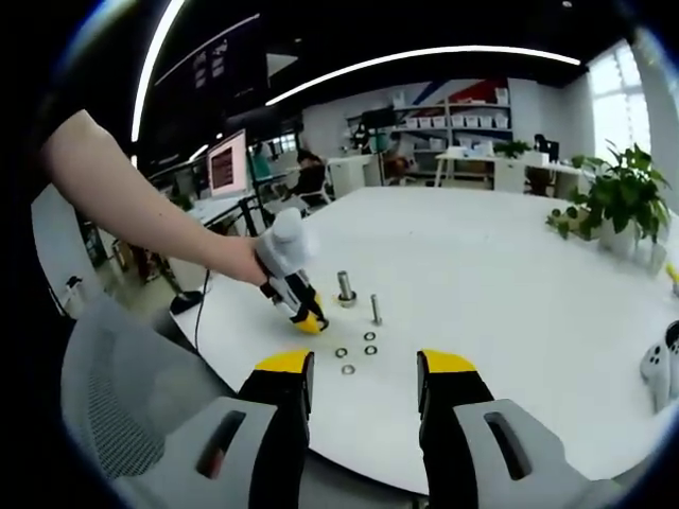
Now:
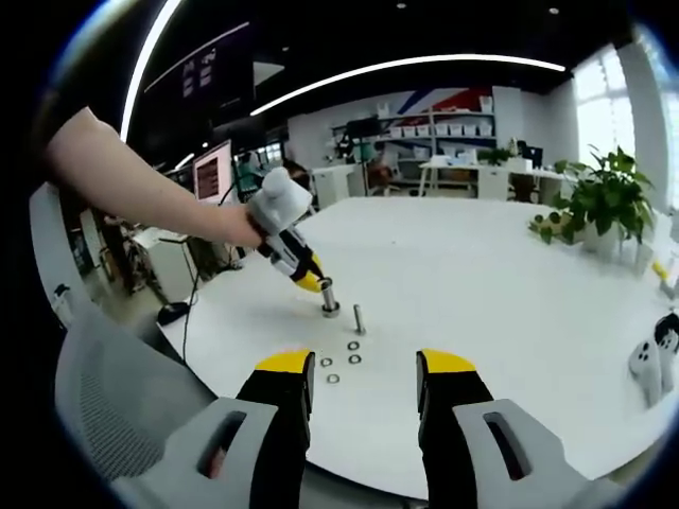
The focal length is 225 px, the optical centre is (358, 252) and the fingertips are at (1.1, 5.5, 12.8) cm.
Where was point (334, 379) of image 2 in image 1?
[349, 370]
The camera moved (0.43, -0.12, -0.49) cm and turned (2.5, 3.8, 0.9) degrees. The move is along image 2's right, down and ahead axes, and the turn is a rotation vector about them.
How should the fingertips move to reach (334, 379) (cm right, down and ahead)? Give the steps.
In image 1: (349, 370)
Lens distortion: too large to triangulate
Depth by eye ≈ 28.4 cm
Right of the camera ≈ -3.4 cm
Down from the camera ≈ 18.2 cm
Offset = (right, down, depth) - fingertips = (-3.4, 18.2, 28.4) - (1.1, 5.5, 12.8) = (-4.5, 12.7, 15.6) cm
Between the fingers? no
